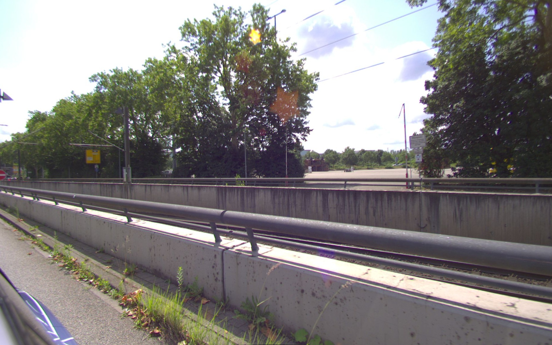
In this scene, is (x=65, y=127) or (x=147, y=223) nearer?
(x=147, y=223)

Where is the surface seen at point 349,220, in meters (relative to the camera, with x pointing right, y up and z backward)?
(2.83, -1.74, -10.40)

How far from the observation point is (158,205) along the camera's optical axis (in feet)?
65.0

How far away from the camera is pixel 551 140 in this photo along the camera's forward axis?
14.5 metres

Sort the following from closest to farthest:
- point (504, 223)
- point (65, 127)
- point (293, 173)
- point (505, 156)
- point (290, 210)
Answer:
point (504, 223) < point (290, 210) < point (505, 156) < point (293, 173) < point (65, 127)

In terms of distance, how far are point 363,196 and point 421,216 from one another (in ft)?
6.25

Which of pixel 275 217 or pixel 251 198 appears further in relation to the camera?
pixel 251 198

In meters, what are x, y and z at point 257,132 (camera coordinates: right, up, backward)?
(-1.20, 3.21, -24.29)

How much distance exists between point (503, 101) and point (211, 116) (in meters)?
29.2

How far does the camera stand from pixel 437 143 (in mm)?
19013

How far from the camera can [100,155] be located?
191 ft

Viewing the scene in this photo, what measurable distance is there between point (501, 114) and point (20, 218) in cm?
2273

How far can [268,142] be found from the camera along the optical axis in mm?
27673

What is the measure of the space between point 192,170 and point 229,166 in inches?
359

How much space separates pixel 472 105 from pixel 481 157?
9.91 ft

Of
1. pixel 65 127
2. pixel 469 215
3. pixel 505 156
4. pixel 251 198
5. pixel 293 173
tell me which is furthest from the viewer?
pixel 65 127

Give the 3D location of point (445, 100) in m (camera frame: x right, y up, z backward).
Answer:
(10.95, 4.34, -18.10)

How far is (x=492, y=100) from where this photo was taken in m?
15.4

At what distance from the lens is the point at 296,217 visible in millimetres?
12061

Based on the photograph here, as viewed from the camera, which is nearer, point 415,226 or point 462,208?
point 462,208

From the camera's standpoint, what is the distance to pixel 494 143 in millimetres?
16964

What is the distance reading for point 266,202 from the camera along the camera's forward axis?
13.2m

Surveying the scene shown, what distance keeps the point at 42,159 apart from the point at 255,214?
88844 mm
